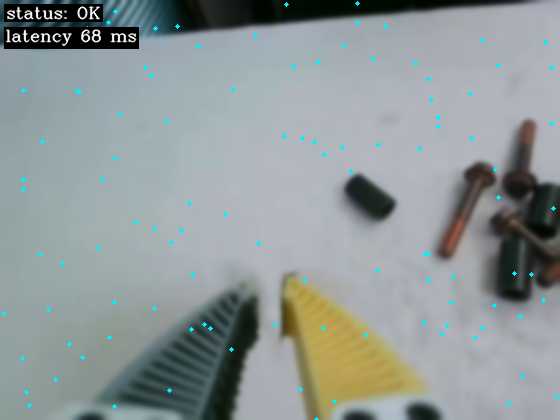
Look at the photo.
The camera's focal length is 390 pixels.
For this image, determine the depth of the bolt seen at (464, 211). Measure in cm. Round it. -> 27 cm
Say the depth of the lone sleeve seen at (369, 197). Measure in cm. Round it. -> 28 cm
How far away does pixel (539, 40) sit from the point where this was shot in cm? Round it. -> 38 cm
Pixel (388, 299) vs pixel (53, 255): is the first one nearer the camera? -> yep
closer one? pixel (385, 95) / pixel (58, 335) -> pixel (58, 335)
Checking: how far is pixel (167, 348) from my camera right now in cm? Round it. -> 10 cm
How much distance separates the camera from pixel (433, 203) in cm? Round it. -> 29 cm
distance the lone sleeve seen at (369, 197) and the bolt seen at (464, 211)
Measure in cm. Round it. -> 6 cm
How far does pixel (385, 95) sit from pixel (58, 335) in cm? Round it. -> 33 cm
